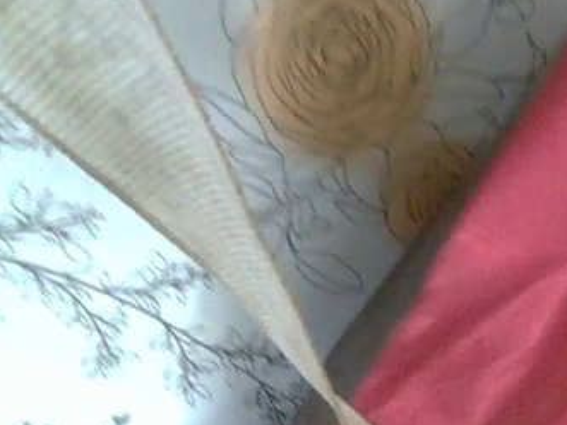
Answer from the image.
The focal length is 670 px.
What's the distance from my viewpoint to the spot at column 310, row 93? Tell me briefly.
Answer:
Around 136 mm.
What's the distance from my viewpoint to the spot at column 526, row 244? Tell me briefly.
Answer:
Around 147 mm.
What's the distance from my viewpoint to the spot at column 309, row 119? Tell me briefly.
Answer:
Around 139 mm.
